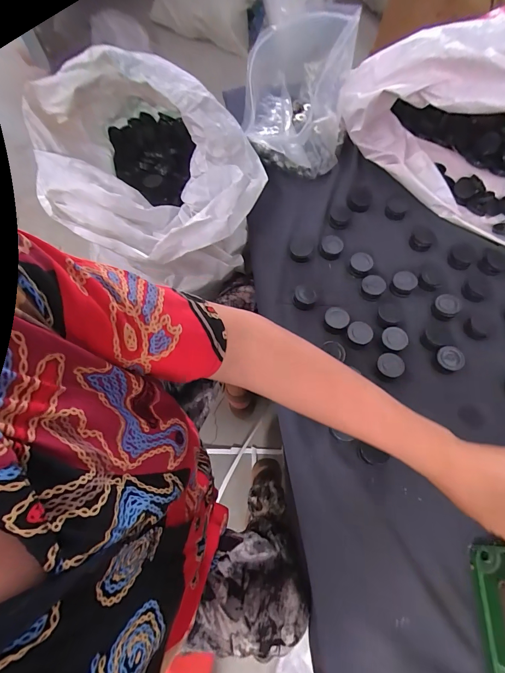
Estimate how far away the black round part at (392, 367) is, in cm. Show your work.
Endpoints: (376, 366), (405, 366)
Actual size ≈ 3.6 cm
Apparent size = 405 − 376 = 29 px
Focal length ≈ 330 px
Depth = focal length × actual size ÷ apparent size = 330 × 3.6 ÷ 29 = 41.0 cm
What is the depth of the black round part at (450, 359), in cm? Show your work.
Endpoints: (434, 359), (465, 359)
Actual size ≈ 3.9 cm
Apparent size = 465 − 434 = 31 px
Depth = focal length × actual size ÷ apparent size = 330 × 3.9 ÷ 31 = 41.5 cm
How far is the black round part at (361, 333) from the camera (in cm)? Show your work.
Endpoints: (346, 333), (373, 333)
Actual size ≈ 3.5 cm
Apparent size = 373 − 346 = 27 px
Depth = focal length × actual size ÷ apparent size = 330 × 3.5 ÷ 27 = 42.8 cm
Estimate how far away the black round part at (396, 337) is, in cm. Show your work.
Endpoints: (381, 339), (408, 339)
Actual size ≈ 3.6 cm
Apparent size = 408 − 381 = 27 px
Depth = focal length × actual size ÷ apparent size = 330 × 3.6 ÷ 27 = 44.0 cm
